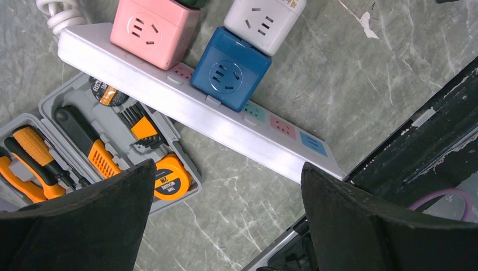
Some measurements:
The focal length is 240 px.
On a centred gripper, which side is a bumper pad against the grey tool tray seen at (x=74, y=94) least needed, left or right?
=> Right
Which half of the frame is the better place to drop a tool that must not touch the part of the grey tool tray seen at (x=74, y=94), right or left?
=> Right
